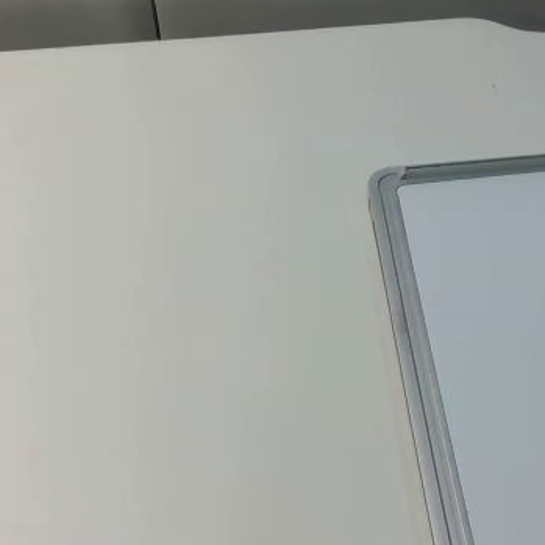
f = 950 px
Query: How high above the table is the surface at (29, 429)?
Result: 0.0 cm.
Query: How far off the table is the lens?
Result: 38.0 cm.
